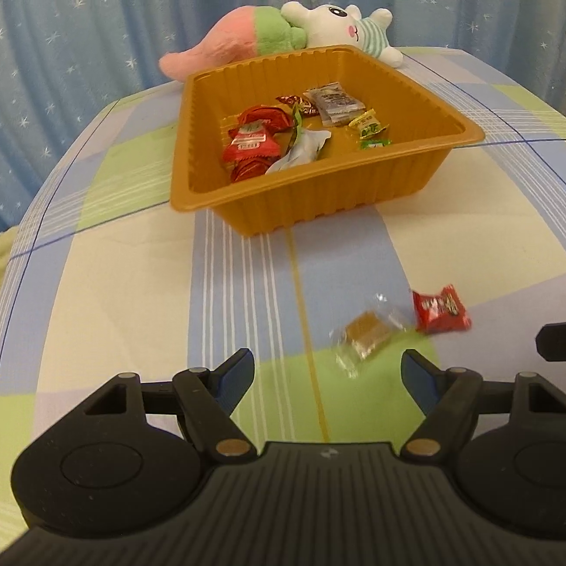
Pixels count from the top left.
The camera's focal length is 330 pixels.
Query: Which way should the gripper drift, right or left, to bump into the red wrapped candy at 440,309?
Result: Right.
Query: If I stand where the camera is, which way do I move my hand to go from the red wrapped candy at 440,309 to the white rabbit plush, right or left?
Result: Left.
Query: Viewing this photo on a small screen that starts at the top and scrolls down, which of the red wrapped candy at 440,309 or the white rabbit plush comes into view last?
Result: The red wrapped candy.
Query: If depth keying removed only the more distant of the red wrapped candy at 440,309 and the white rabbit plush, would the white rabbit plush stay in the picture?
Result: No.
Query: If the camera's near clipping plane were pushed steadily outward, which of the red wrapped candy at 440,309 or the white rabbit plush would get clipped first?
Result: The red wrapped candy.
